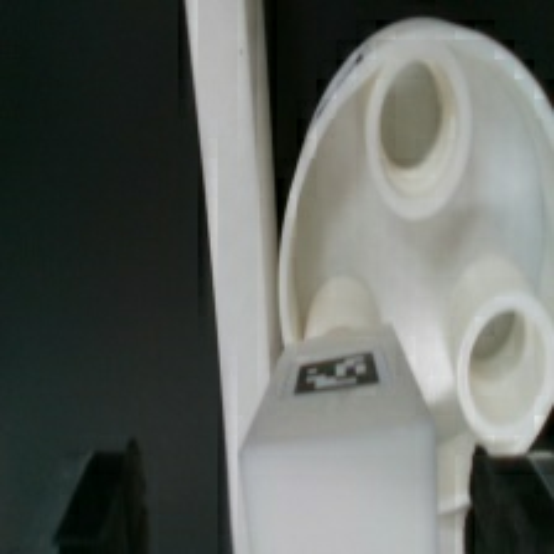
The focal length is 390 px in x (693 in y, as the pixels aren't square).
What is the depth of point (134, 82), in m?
0.17
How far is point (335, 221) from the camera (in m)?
0.16
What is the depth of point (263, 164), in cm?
14.4
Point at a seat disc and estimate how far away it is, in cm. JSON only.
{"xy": [434, 248], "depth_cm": 15.6}
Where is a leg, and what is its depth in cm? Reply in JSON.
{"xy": [347, 441], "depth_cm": 7.1}
